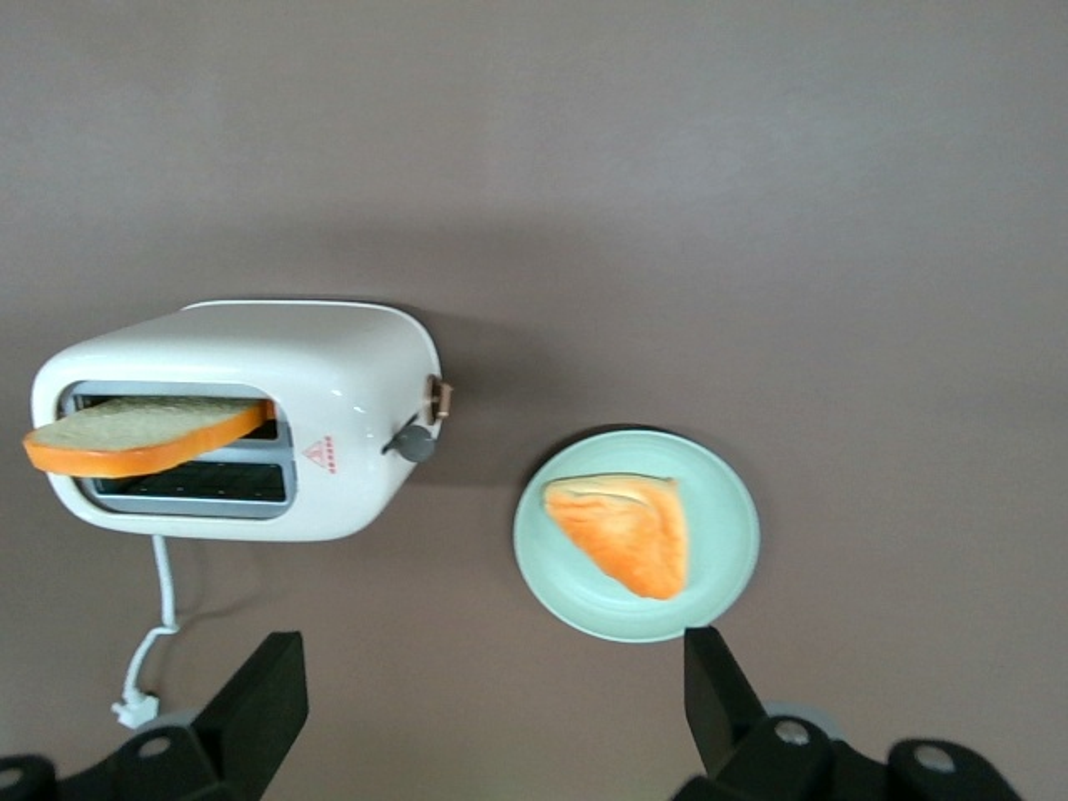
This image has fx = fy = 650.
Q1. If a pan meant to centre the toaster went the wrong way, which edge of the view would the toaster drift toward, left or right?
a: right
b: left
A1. b

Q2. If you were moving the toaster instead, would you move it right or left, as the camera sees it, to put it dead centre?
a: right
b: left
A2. a

